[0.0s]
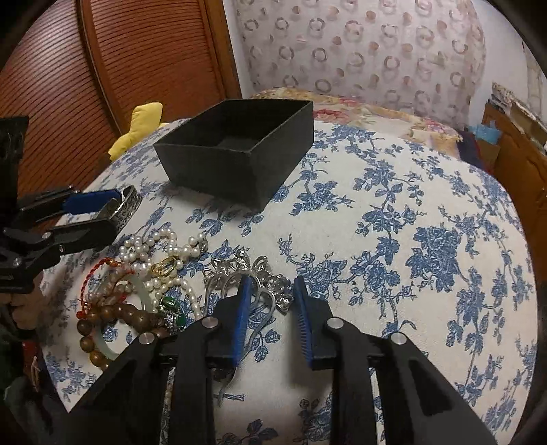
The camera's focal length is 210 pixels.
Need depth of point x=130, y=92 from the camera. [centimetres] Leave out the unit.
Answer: 60.3
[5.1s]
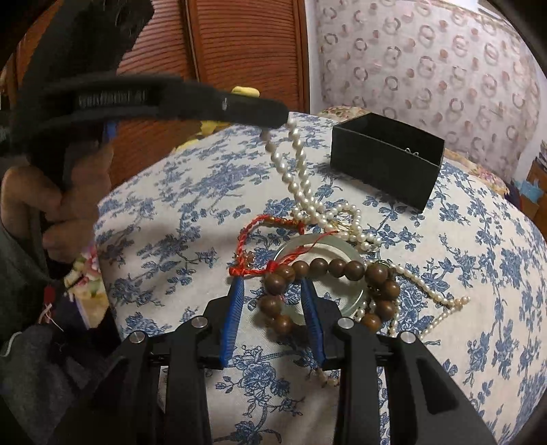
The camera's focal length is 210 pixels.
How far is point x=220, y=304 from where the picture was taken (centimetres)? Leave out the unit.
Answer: 9.3
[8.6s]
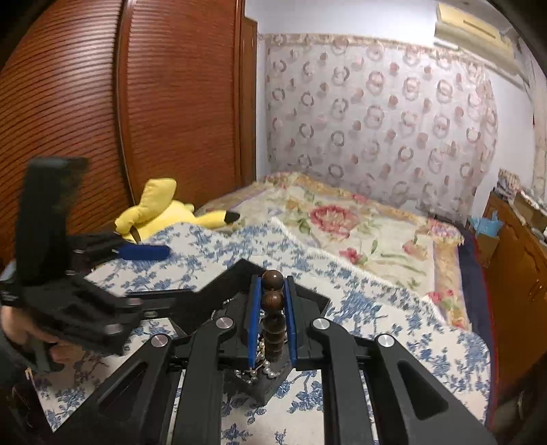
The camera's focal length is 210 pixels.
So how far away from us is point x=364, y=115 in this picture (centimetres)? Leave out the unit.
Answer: 153.3
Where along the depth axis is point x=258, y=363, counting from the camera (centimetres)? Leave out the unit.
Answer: 20.0
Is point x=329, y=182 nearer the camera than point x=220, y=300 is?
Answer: no
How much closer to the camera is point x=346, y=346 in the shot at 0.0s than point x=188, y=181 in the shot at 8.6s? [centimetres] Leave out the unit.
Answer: 93.5
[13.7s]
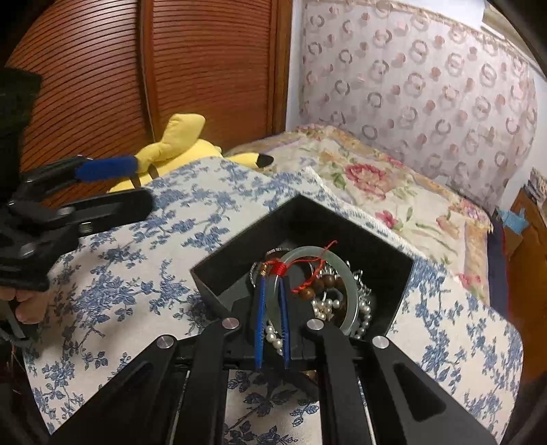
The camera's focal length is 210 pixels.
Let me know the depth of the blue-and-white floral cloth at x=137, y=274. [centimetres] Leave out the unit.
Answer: 19.4
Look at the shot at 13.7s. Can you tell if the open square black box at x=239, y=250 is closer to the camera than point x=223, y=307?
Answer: no
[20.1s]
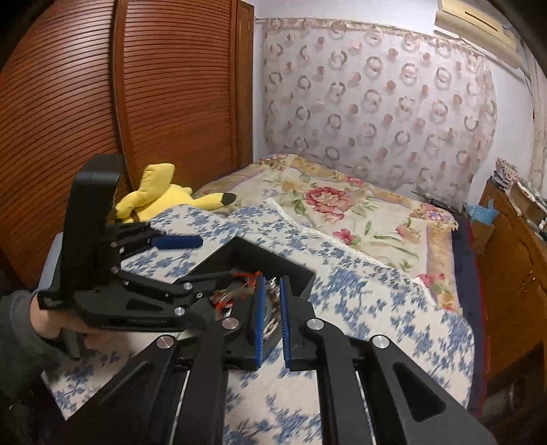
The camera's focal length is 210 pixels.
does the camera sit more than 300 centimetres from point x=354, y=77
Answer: no
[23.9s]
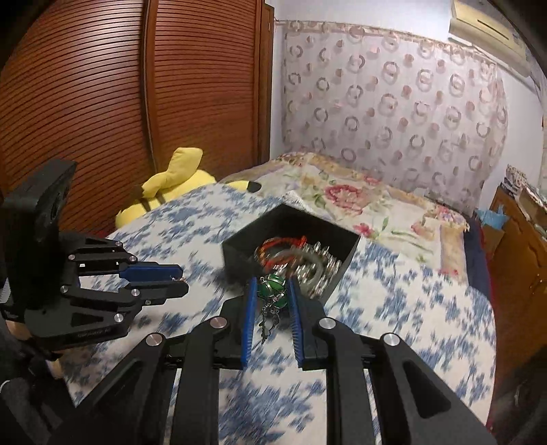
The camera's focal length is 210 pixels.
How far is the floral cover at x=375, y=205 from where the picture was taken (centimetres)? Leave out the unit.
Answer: 101.1
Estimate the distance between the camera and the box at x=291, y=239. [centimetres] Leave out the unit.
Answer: 31.1
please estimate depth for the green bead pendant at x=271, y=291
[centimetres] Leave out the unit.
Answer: 12.2
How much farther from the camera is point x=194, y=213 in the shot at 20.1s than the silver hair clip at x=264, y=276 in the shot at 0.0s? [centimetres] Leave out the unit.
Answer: 31.7
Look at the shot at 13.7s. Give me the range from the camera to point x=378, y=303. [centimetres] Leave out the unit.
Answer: 17.1
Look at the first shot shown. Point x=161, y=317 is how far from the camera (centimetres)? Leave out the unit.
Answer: 10.9
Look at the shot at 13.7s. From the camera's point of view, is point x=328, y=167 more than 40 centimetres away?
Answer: yes
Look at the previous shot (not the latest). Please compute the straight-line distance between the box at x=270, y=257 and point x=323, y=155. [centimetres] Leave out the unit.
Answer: 193.6
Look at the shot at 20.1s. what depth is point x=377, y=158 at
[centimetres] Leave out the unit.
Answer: 170.1
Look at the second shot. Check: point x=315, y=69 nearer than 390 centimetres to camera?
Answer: yes
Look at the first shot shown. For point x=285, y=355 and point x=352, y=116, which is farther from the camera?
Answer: point x=352, y=116
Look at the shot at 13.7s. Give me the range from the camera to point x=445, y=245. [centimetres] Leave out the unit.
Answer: 60.9
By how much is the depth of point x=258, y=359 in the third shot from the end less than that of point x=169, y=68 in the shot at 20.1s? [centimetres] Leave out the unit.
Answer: 58.5
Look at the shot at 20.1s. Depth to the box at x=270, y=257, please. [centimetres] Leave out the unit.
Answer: 28.2
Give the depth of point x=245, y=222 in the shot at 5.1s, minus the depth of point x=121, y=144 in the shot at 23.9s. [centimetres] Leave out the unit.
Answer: -43.9
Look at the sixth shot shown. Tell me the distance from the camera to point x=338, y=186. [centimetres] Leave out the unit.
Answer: 116.5
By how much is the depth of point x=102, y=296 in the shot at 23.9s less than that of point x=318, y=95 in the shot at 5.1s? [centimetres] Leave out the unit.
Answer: 183.8
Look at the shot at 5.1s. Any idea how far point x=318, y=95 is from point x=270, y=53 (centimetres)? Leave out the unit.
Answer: 135.7
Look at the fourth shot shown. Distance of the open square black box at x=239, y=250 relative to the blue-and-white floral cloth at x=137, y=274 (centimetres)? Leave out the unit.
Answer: 12.8
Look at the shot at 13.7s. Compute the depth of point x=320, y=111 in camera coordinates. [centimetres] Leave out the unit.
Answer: 181.9
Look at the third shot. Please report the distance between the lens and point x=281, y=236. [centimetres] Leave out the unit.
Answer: 77.6
